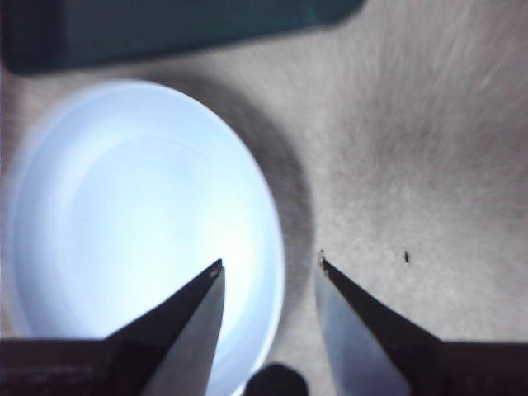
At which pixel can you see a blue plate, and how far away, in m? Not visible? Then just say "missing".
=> 124,239, 0.244 meters
